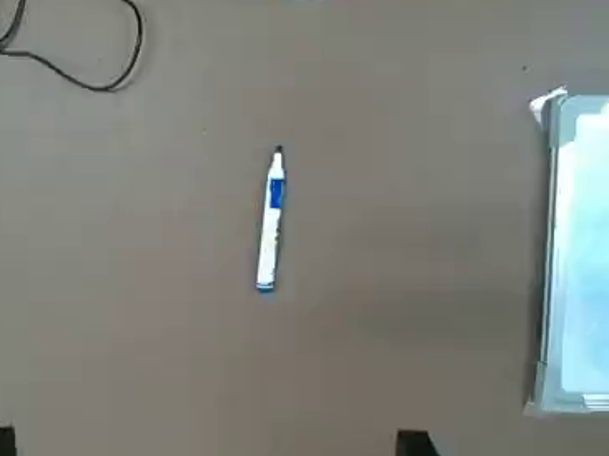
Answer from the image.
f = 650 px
depth of pixel (157, 227):
60.7 centimeters
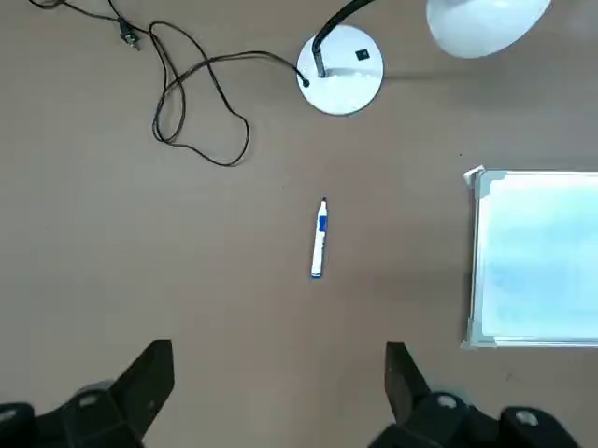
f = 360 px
depth of pixel (480, 407):
62.9 centimeters
